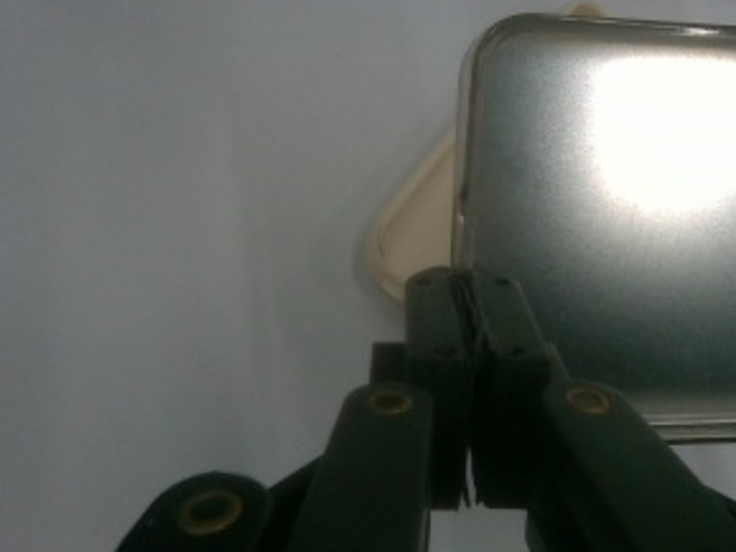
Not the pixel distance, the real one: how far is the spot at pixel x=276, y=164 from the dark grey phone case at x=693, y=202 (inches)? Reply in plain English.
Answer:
Close to 4.9 inches.
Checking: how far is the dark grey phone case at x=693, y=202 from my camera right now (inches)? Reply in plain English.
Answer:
It's roughly 3.7 inches from the lens.
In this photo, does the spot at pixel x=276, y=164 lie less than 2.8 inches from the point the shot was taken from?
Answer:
no
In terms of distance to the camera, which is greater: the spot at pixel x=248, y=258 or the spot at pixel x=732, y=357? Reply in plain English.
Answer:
That would be the spot at pixel x=248, y=258.
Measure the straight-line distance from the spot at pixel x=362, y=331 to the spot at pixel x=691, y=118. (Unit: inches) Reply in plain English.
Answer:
Close to 4.2 inches.
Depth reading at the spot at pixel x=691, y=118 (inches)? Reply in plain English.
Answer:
Its depth is about 3.6 inches.
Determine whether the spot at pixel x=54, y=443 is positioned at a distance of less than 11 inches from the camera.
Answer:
yes
